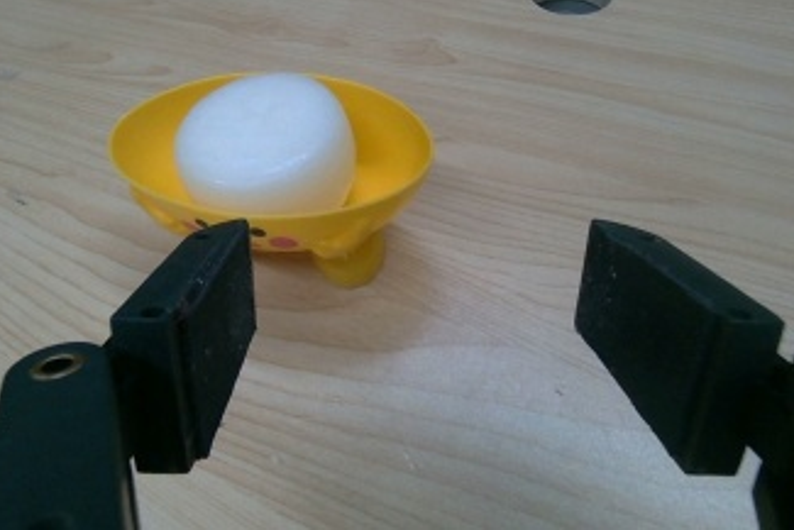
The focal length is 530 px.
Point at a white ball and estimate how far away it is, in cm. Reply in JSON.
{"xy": [265, 135], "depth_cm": 18.7}
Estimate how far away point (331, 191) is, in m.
0.190
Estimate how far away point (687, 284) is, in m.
0.076
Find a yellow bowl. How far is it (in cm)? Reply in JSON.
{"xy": [340, 235], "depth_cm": 18.3}
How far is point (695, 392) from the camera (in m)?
0.073
